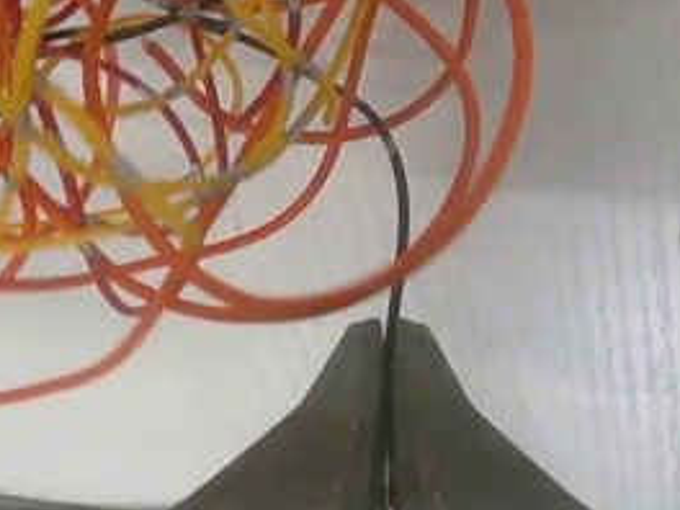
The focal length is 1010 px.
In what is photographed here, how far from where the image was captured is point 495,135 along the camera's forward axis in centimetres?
16.0

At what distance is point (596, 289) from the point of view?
0.171m

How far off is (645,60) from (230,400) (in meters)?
0.118

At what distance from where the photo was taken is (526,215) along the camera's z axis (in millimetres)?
168

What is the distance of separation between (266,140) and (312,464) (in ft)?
0.251

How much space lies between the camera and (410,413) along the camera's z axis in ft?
0.342

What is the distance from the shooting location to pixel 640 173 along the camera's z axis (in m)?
0.156

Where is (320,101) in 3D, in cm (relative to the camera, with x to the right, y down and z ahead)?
(-0.3, -2.3, 15.0)

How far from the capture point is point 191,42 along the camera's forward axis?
6.35 inches

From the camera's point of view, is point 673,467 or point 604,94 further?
point 673,467

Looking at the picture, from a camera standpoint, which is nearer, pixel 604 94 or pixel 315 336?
pixel 604 94

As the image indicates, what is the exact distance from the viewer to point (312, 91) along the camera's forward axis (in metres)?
0.158

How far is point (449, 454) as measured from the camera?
93 mm

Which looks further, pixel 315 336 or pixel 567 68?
pixel 315 336

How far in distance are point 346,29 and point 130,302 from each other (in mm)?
89

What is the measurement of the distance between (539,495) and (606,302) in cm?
9.4

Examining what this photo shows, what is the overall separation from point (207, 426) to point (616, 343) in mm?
97

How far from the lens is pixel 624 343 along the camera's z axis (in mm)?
175

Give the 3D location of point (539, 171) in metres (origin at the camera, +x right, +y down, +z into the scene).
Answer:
(0.033, -0.014, 0.162)

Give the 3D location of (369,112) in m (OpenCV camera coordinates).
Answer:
(0.005, -0.024, 0.165)

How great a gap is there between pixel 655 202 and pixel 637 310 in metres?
0.022
